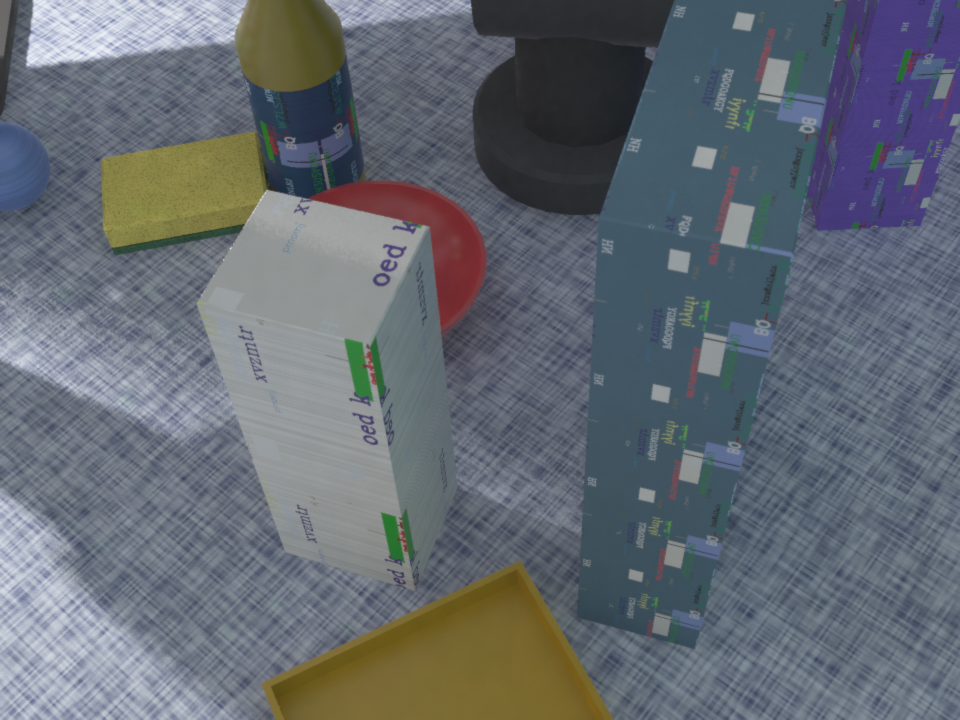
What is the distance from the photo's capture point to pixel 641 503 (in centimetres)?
49.6

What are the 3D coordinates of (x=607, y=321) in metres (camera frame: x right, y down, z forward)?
(0.043, -0.013, 0.410)

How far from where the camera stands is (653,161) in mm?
385

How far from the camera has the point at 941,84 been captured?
25.92 inches

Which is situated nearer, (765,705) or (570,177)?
(765,705)

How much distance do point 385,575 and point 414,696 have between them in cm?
6.4

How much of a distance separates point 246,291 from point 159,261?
0.31 meters

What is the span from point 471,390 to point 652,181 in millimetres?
322

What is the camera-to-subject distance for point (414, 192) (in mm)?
741

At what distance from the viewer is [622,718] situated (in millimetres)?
569

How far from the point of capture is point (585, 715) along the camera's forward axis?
0.57 m

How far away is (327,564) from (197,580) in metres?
0.07

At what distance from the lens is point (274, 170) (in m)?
0.75

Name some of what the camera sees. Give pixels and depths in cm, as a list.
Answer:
- sponge [181, 192]: 75.8 cm

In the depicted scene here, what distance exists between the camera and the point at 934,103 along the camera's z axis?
66.9 cm

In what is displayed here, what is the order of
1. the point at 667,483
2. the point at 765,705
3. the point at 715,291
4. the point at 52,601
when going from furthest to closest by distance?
the point at 52,601 > the point at 765,705 > the point at 667,483 > the point at 715,291

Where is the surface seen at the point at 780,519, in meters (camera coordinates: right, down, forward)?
(0.157, 0.084, 0.629)

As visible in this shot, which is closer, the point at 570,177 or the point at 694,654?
the point at 694,654
